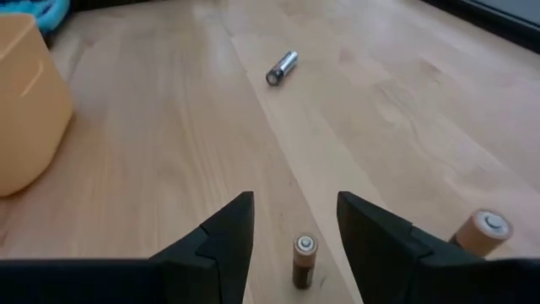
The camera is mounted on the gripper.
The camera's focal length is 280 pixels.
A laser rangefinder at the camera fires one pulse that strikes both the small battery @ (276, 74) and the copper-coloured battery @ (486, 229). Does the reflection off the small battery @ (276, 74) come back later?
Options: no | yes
yes
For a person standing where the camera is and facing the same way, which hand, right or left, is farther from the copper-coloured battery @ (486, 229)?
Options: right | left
left
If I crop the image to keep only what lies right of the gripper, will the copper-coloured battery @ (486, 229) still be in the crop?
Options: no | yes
yes
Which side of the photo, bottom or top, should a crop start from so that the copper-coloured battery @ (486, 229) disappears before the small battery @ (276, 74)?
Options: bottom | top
bottom
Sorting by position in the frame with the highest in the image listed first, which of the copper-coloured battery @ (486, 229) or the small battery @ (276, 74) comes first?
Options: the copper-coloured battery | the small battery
the small battery
